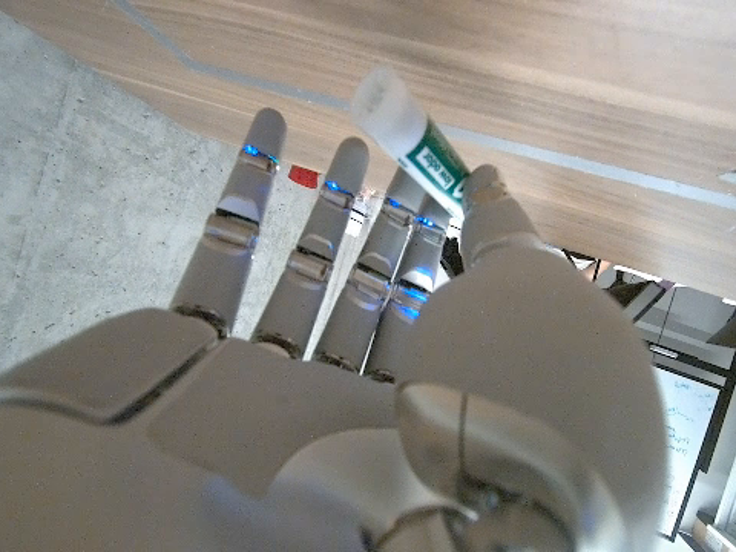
How far from the camera would you say point (x=546, y=224) is? 38.8 cm
Are the camera and point (x=712, y=232) separated by more than 16 cm? yep
How far from the camera would you say point (x=707, y=223) is? 24.1 cm
